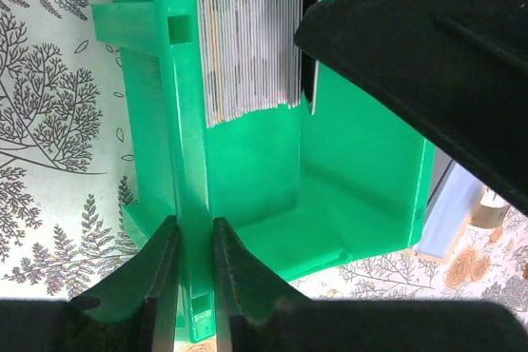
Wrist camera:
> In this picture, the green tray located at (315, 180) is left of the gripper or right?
Right
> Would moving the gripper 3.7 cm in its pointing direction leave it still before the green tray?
Yes
